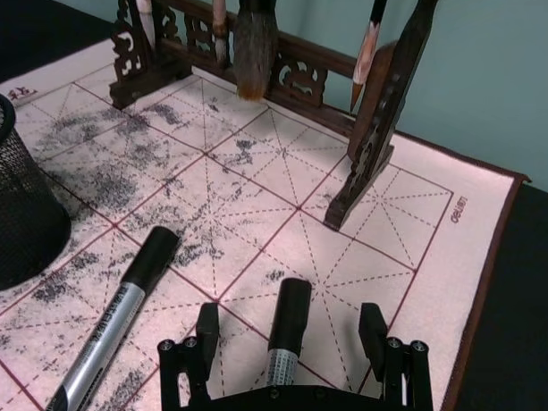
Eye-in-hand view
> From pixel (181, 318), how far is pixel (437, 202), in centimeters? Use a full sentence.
The straight-line distance between pixel (181, 318) and pixel (437, 202) is 22.0 centimetres.
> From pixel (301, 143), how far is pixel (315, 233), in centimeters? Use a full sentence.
The straight-line distance between pixel (301, 143) and pixel (315, 233) is 10.6 centimetres.
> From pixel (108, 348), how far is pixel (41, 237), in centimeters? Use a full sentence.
The straight-line distance between pixel (108, 348) and pixel (41, 237) is 8.9 centimetres.
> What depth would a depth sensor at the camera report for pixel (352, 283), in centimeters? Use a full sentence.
From where the picture was taken, pixel (352, 283) is about 24.0 centimetres away.
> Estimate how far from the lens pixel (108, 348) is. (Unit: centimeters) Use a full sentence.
Along the camera's viewing axis, pixel (108, 348) is 19.3 centimetres out.
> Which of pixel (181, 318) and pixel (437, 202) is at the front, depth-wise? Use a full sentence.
Comparing how far pixel (181, 318) and pixel (437, 202) are from the camera, the nearer is pixel (181, 318).
